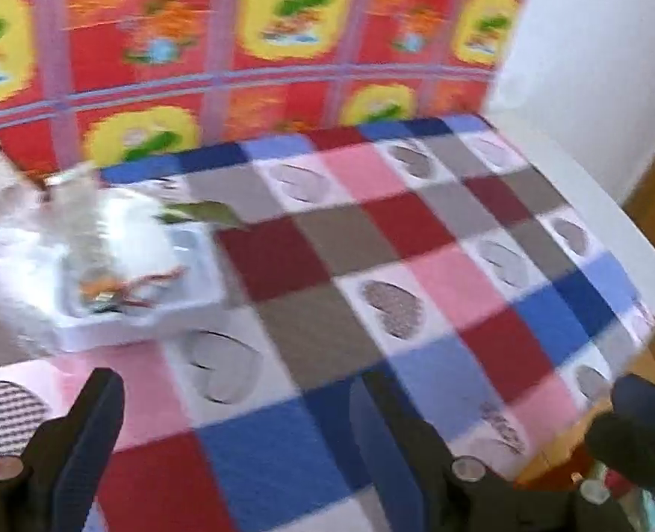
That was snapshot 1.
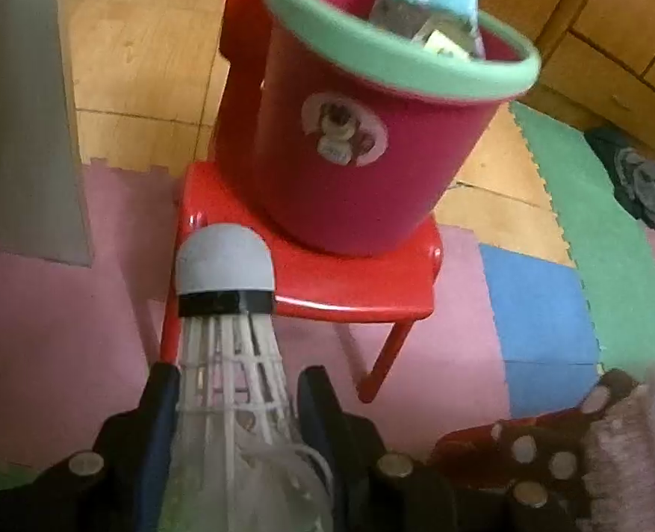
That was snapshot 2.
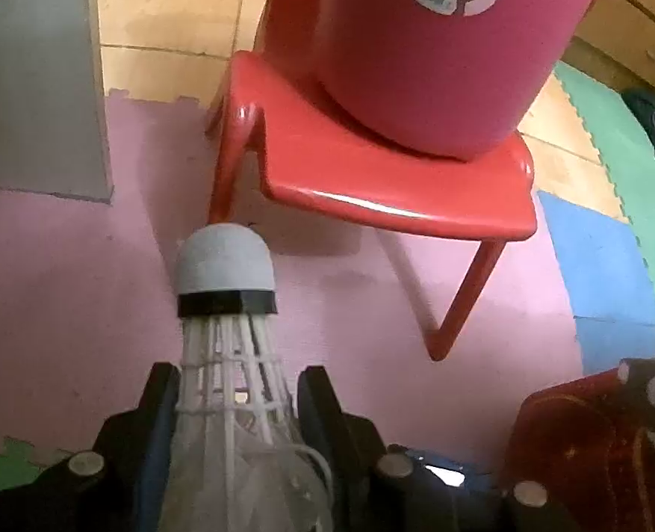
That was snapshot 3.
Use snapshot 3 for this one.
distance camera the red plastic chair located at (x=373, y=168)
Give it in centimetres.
34.3 cm.

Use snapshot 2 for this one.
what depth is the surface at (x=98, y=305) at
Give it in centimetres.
59.9 cm.

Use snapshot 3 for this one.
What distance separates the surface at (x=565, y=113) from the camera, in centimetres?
105.3 cm.

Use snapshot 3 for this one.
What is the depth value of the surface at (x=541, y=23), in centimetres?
24.8 cm.

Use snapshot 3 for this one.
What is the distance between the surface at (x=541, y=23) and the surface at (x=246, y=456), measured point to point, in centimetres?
29.8 cm.

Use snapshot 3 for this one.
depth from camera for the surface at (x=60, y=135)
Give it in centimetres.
42.7 cm.

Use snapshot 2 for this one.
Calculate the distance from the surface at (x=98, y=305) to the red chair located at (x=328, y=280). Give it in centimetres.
36.2 cm.

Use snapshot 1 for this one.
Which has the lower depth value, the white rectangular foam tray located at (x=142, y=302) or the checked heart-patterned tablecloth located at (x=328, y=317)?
The white rectangular foam tray.

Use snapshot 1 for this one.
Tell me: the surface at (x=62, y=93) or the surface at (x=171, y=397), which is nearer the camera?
The surface at (x=171, y=397).

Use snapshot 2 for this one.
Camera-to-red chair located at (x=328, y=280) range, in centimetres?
45.4 cm.

